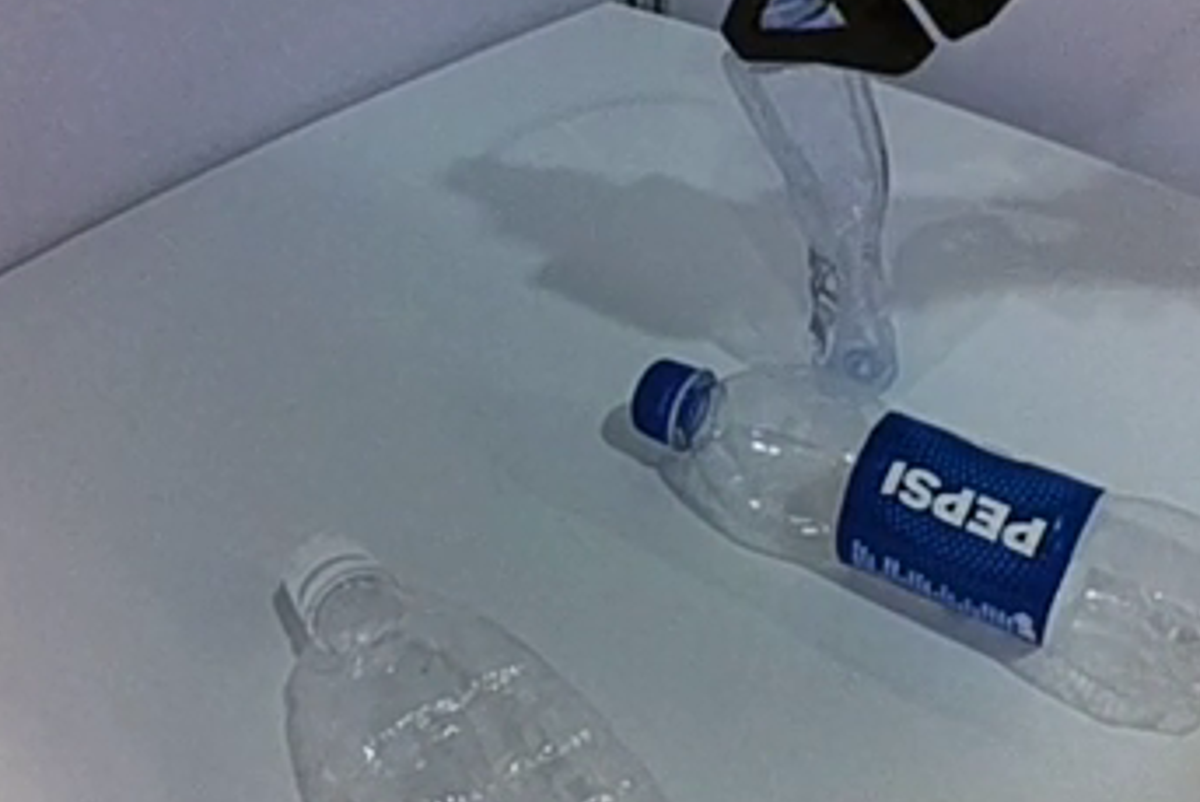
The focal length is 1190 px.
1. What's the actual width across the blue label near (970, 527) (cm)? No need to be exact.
5
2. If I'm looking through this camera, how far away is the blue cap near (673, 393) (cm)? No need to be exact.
43
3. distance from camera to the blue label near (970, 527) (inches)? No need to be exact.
14
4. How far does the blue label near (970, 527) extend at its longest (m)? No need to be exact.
0.07
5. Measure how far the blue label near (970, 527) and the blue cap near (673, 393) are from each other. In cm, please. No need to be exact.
13
